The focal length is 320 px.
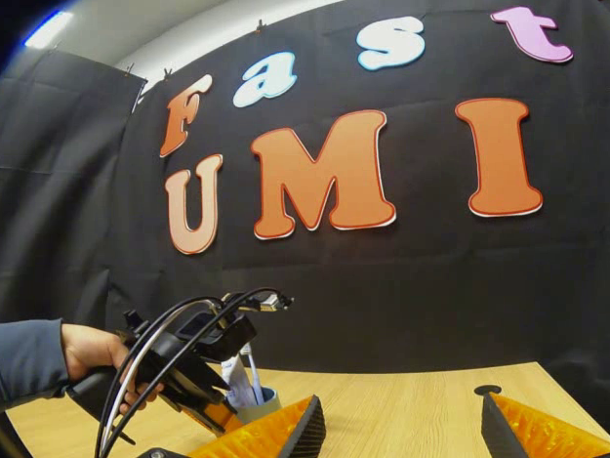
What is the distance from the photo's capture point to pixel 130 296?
1057 millimetres

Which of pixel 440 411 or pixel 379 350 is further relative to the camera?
pixel 379 350

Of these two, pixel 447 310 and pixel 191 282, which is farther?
pixel 191 282

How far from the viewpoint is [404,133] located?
61.4 centimetres

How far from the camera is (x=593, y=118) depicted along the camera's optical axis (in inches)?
15.73

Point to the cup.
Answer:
(263, 409)

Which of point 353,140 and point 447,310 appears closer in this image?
point 447,310

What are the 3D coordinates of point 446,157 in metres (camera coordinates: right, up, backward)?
(0.272, 0.170, -0.568)

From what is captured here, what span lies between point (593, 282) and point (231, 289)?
2.879ft

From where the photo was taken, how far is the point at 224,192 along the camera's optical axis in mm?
861

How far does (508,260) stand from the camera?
501 mm

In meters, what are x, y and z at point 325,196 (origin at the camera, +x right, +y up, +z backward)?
(0.044, 0.081, -0.699)

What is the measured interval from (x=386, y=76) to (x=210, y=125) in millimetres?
558

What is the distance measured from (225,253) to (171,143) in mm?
544

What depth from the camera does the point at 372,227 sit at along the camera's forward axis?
0.643 meters

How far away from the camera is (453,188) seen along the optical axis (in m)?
0.559

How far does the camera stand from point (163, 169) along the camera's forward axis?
40.55 inches

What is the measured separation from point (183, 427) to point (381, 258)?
56.3 cm
